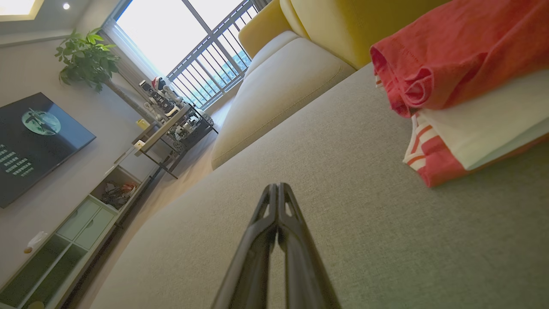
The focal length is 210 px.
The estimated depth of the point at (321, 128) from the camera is 12.0 in.
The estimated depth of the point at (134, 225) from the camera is 78.7 in.
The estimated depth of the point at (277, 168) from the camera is 12.0 in.
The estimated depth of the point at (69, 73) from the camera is 101.4 in.
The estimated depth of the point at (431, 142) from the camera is 6.6 in.
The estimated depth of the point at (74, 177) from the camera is 85.1 in.
